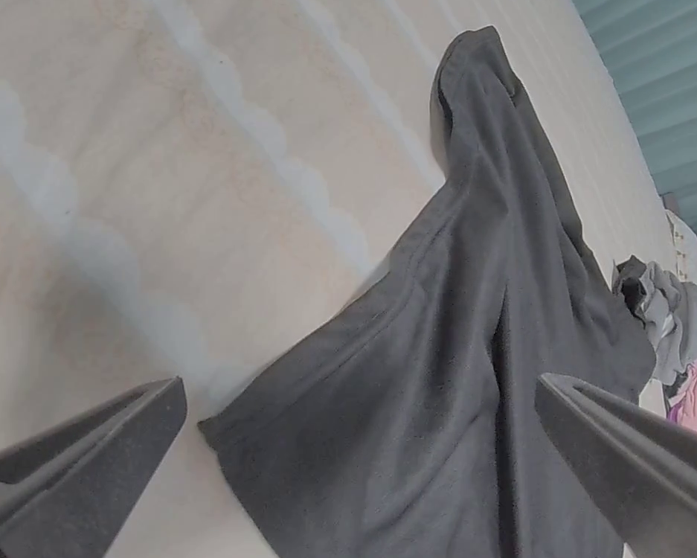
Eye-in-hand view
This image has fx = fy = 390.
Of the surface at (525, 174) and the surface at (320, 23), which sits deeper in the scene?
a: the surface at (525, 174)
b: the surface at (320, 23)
a
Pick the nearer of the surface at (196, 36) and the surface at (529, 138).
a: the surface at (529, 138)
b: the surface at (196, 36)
b
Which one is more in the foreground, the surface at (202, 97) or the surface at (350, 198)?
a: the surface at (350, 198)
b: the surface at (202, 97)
b
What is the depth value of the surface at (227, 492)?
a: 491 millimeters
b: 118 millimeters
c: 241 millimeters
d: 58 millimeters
b
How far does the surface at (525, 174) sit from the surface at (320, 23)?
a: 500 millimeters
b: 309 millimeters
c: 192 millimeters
c
